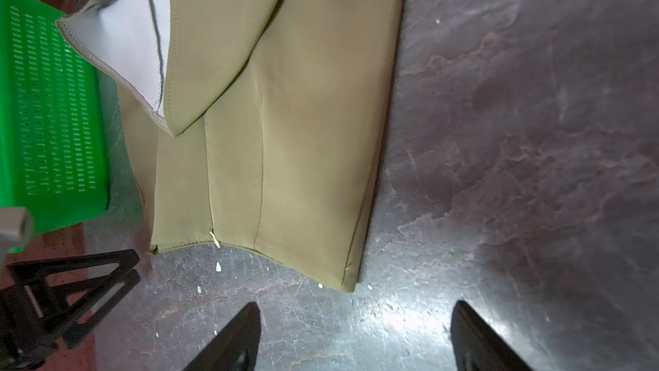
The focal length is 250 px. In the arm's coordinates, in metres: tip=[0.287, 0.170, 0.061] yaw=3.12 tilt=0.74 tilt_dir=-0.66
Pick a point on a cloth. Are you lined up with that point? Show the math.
Cloth: at (253, 119)
Spot straight below the gripper: (404, 269)
Gap right in the picture ≈ -0.111 m
Gap up in the picture ≈ 0.083 m
Picture right, in the arm's axes = (cos(yaw), sin(yaw)) = (cos(3.12), sin(3.12)) = (-1.000, 0.022)
Picture up, in the arm's axes = (-sin(yaw), cos(yaw)) = (-0.022, -1.000)
Move = gap right × picture right + gap up × picture up = -0.111 × (-1.000, 0.022) + 0.083 × (-0.022, -1.000) = (0.109, -0.085) m
Goal = tip + move = (0.287, 0.170) + (0.109, -0.085) = (0.396, 0.085) m
Distance to move = √(0.109² + (-0.085)²) = 0.138 m
Lined up (within 0.02 m)? 0.138 ≥ 0.02, so no
